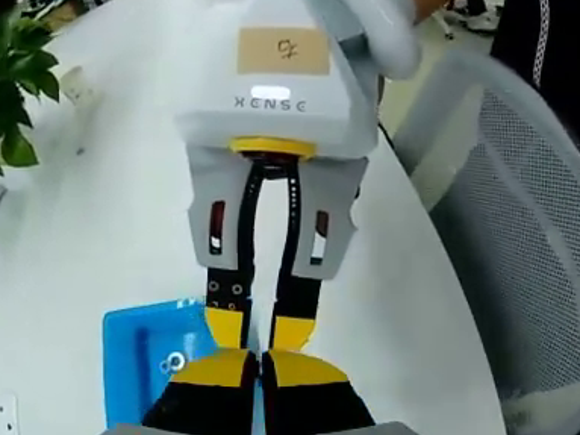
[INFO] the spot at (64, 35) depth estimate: 96 centimeters
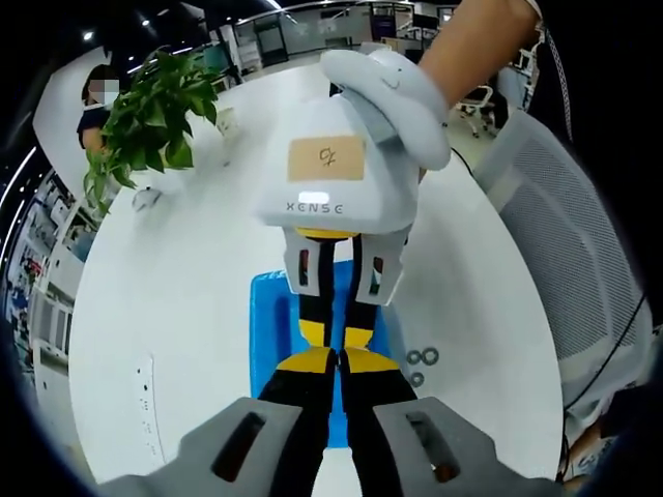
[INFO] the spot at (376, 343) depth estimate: 18 centimeters
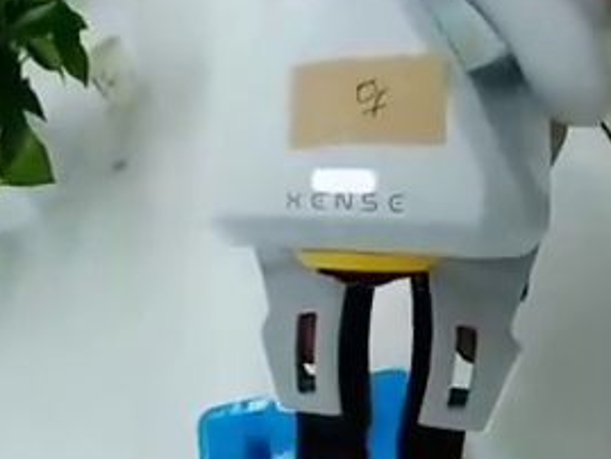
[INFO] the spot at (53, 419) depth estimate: 34 centimeters
